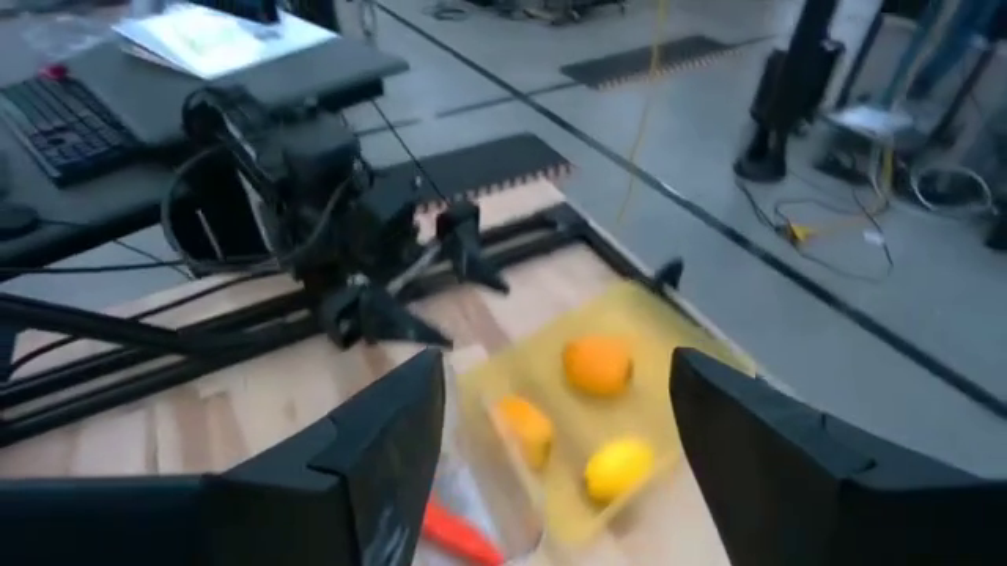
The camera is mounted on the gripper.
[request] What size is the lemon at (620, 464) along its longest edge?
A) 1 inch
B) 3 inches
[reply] B)
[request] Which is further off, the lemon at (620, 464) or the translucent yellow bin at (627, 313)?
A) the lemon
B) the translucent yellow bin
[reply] B)
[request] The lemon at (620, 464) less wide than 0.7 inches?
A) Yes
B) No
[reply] B)
